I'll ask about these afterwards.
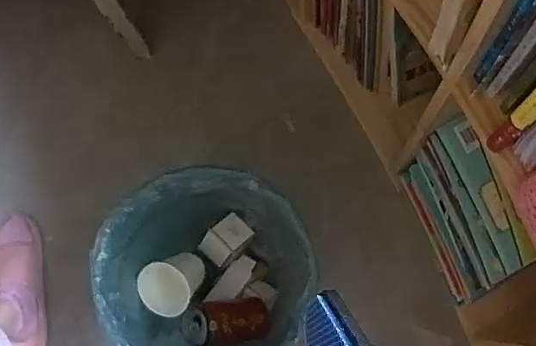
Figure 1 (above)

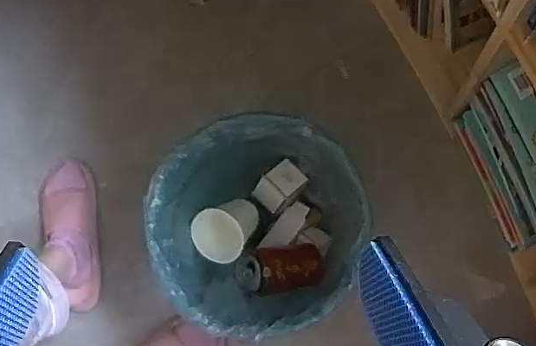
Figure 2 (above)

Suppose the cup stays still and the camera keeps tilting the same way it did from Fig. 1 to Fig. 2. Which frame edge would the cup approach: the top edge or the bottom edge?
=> the top edge
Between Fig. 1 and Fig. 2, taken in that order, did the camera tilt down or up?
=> down
